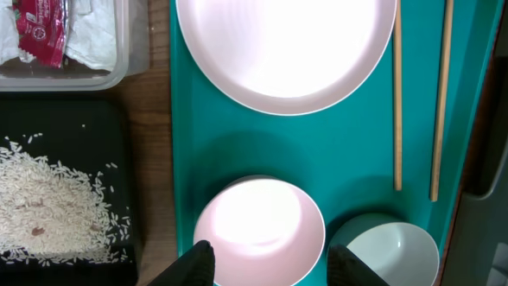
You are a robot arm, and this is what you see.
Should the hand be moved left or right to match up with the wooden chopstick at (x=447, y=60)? right
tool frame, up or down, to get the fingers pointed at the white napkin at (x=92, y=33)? up
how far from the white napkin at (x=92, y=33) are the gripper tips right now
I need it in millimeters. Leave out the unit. 233
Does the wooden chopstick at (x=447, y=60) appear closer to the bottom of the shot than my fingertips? no
